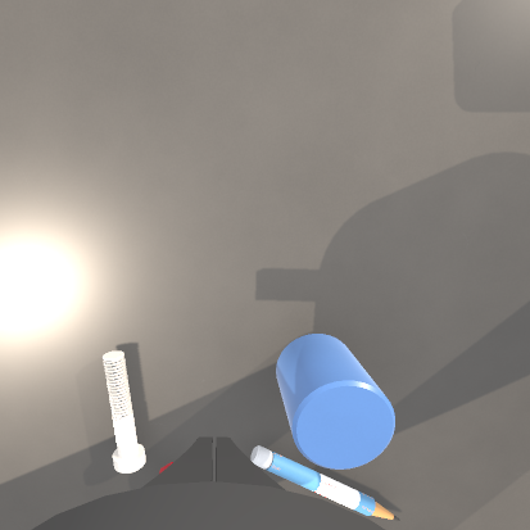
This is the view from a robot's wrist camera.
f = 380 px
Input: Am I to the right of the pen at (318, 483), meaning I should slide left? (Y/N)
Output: N
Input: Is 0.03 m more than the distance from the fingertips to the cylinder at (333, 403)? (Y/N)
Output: N
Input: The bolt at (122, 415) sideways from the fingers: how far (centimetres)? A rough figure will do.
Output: 4 cm left
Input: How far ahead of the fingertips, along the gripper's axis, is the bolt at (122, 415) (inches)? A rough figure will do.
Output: 3 in
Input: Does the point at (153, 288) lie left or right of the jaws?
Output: left
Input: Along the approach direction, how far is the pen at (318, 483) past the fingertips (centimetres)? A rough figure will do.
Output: 7 cm
